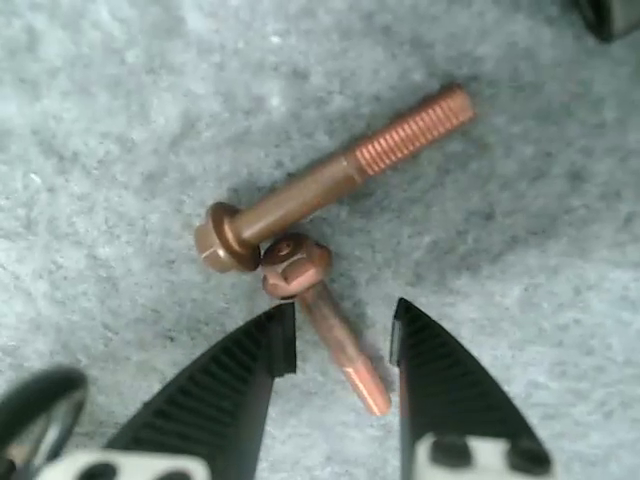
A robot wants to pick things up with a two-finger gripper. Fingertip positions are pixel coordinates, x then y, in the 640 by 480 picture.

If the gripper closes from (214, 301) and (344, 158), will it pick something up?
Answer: No

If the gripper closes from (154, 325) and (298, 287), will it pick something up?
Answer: No

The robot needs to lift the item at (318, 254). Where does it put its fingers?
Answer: [[294, 117], [380, 271]]

